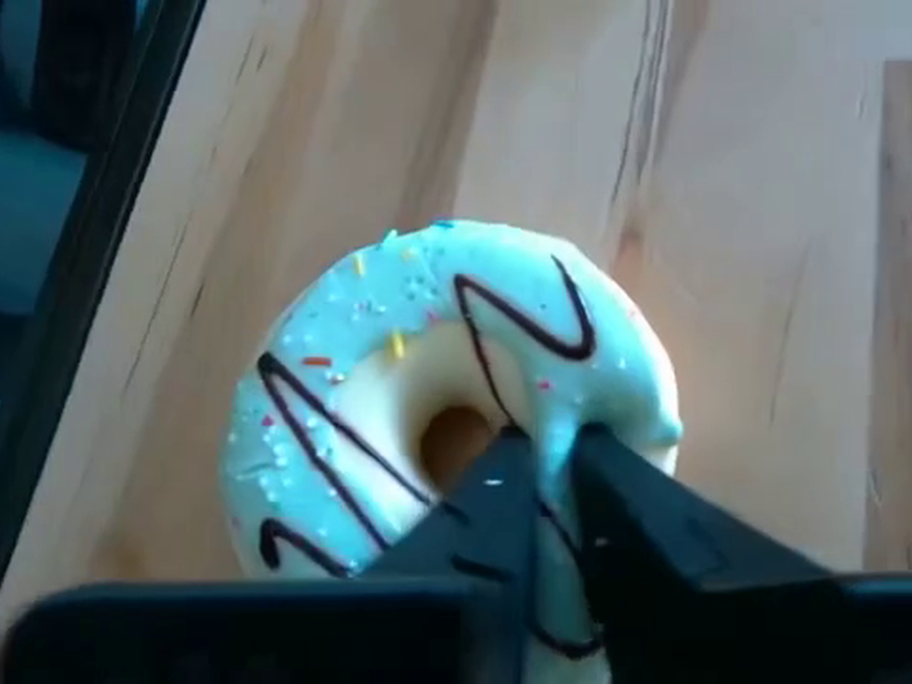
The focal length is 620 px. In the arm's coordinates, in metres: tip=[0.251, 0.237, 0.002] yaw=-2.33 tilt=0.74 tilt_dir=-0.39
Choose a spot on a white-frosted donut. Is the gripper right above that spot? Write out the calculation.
White-frosted donut: pixel (453, 409)
Where the gripper would land: (576, 459)
Gap right in the image ≈ -0.017 m
Gap up in the image ≈ 0.006 m
Image right, in the arm's axes = (cos(yaw), sin(yaw)) = (cos(-2.33), sin(-2.33)) = (-0.688, -0.725)
Image up, in the arm's axes = (-sin(yaw), cos(yaw)) = (0.725, -0.688)
Move = gap right · image right + gap up · image up = -0.017 · (-0.688, -0.725) + 0.006 · (0.725, -0.688) = (0.016, 0.008) m
Target = tip + move = (0.251, 0.237) + (0.016, 0.008) = (0.267, 0.245) m
Distance to move = √(0.016² + 0.008²) = 0.018 m
Lined up (within 0.02 m)? 0.018 < 0.02, so yes
